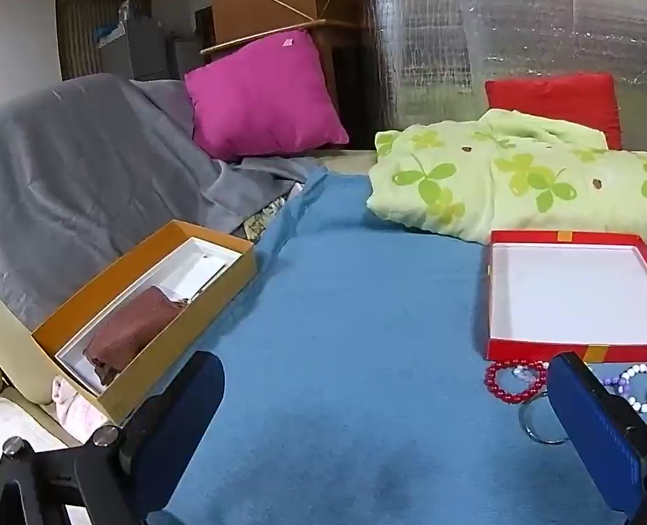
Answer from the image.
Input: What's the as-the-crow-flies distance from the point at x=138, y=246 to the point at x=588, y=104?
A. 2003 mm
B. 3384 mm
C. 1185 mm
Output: C
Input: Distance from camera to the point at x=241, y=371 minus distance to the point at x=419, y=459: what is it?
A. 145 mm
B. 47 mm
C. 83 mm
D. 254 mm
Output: A
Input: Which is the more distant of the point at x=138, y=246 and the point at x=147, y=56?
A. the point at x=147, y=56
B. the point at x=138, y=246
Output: A
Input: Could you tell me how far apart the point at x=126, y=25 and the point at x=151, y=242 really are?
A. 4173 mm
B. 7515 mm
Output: A
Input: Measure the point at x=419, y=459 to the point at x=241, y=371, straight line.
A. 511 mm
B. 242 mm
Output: B
